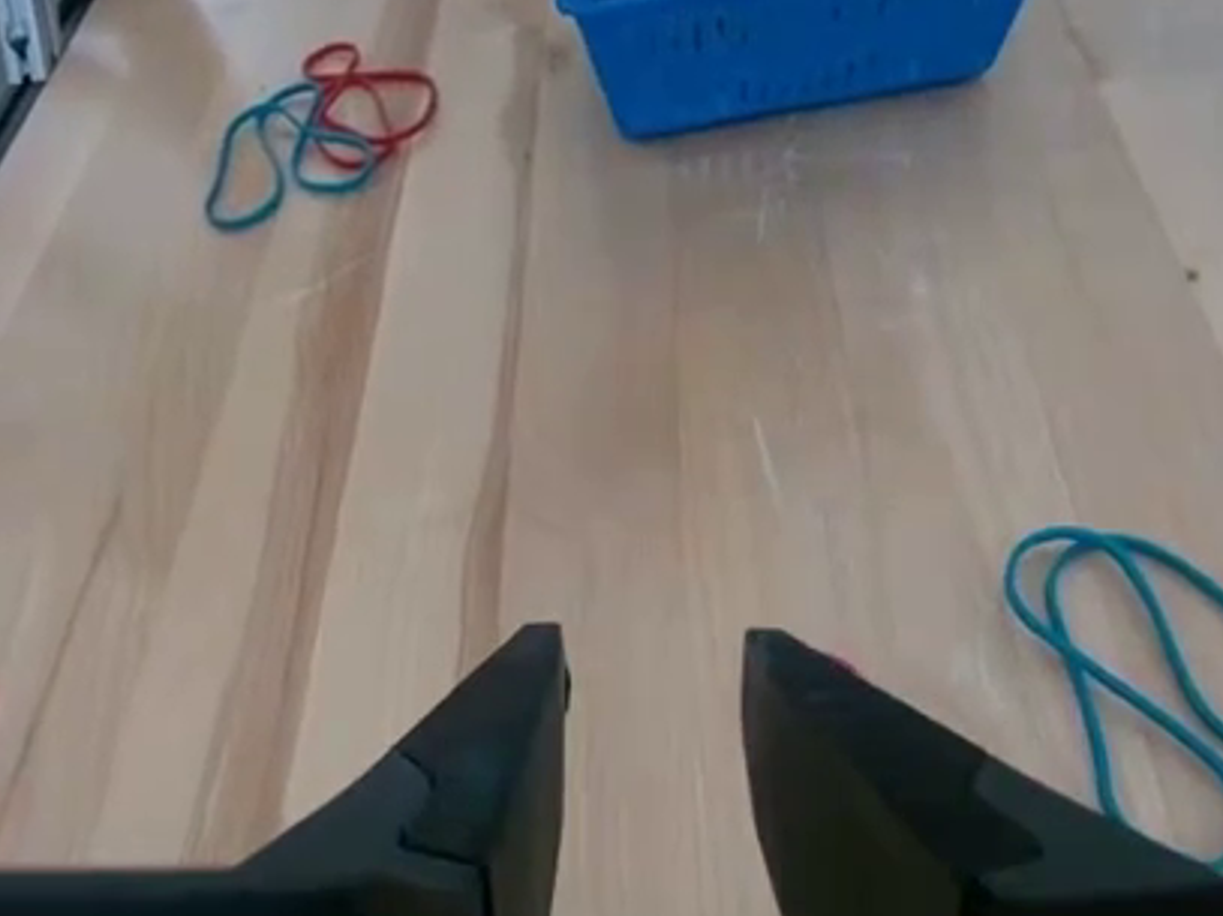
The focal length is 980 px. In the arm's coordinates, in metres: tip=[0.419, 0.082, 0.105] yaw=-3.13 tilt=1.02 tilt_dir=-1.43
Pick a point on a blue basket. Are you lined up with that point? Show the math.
Blue basket: at (734, 37)
Going straight down, the gripper lands at: (739, 912)
Error right in the picture ≈ 0.028 m
Error up in the picture ≈ 0.243 m
Picture right, in the arm's axes = (cos(yaw), sin(yaw)) = (cos(-3.13), sin(-3.13)) = (-1.000, -0.012)
Picture up, in the arm's axes = (-sin(yaw), cos(yaw)) = (0.012, -1.000)
Move = error right × picture right + error up × picture up = 0.028 × (-1.000, -0.012) + 0.243 × (0.012, -1.000) = (-0.025, -0.243) m
Goal = tip + move = (0.419, 0.082) + (-0.025, -0.243) = (0.394, -0.161) m
Length of the move = √((-0.025)² + (-0.243)²) = 0.244 m
Lined up (within 0.02 m)? 0.244 ≥ 0.02, so no
